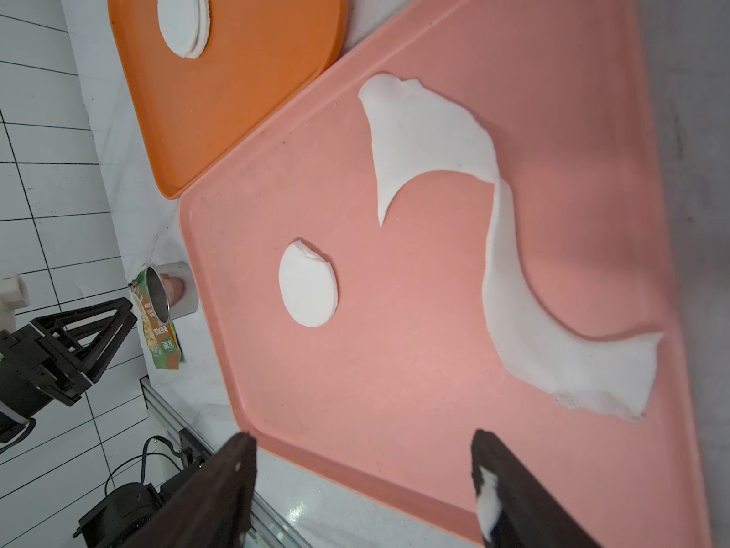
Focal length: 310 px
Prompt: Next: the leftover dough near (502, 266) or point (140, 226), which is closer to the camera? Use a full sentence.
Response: Comparing the leftover dough near (502, 266) with point (140, 226), the nearer to the camera is the leftover dough near (502, 266).

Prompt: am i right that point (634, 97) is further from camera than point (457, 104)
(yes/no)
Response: No

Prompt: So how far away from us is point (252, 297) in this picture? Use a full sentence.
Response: From the lens, point (252, 297) is about 0.303 meters away.

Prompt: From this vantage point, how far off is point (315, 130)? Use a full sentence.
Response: Point (315, 130) has a depth from the camera of 0.208 meters.

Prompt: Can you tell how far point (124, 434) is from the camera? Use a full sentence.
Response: Point (124, 434) appears at a camera distance of 0.644 meters.

